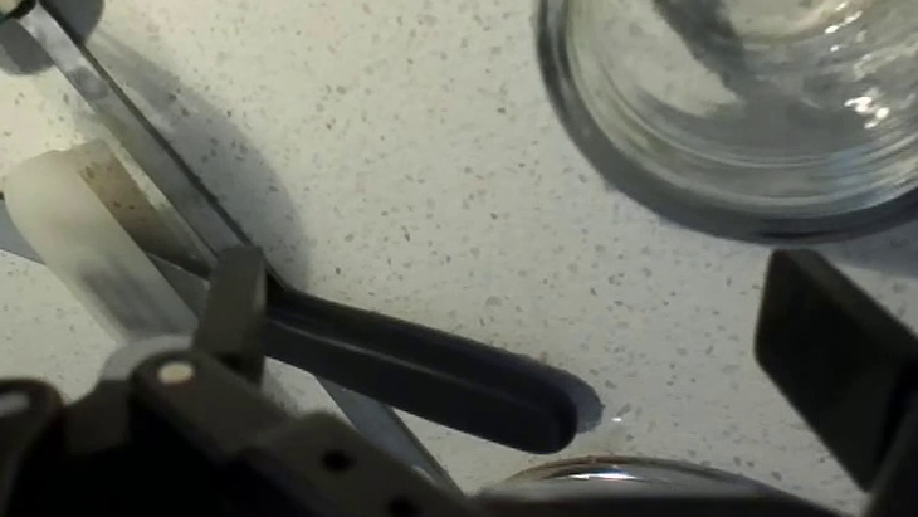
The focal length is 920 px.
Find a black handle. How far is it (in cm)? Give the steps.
Location: (463, 384)
Opposite edges: (405, 411), (432, 330)
Size in pixels = √((432 - 405)² + (411 - 330)²) = 85 px
Real size ≈ 3.0 cm
Depth = focal length · real size / size in pixels = 920 · 3.0 / 85 = 32.5 cm
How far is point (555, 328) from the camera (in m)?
0.308
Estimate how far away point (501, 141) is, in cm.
27.5
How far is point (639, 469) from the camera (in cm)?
32.6
